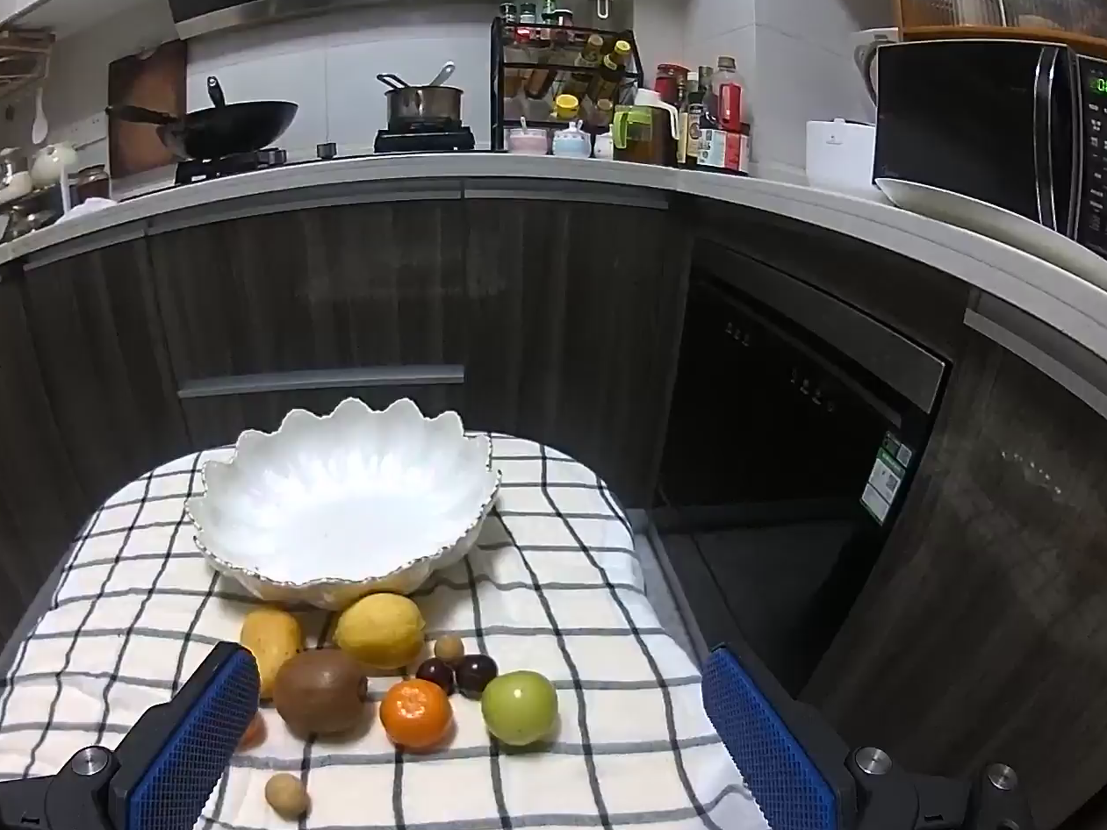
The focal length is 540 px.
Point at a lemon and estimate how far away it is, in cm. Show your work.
Position in the image: (381, 629)
Edges: (334, 631), (424, 631)
Size in the image = 424 - 334 = 90 px
True size: about 6.3 cm
Distance = focal length * true size / size in the image = 540 * 6.3 / 90 = 37.8 cm
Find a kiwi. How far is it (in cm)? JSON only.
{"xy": [322, 689], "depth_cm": 31.1}
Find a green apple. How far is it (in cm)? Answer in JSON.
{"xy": [517, 704], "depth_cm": 30.8}
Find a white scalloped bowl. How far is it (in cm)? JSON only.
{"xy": [327, 511], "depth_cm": 52.9}
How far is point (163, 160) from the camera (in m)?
1.136
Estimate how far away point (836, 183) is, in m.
0.677
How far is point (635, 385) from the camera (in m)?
1.018
